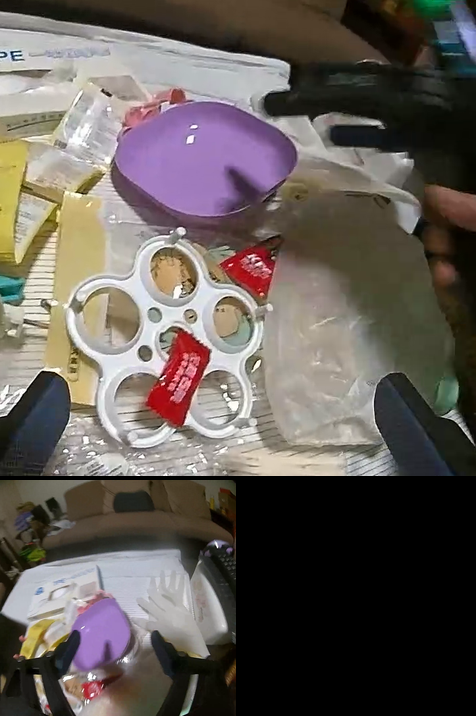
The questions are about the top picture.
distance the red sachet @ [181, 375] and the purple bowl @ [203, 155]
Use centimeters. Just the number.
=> 19.1
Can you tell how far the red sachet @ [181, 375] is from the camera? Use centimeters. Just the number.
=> 19.0
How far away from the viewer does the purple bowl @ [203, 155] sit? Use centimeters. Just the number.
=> 32.6
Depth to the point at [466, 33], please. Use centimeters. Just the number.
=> 17.0
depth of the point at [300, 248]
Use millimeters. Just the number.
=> 290
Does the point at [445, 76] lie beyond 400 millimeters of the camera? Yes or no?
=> no
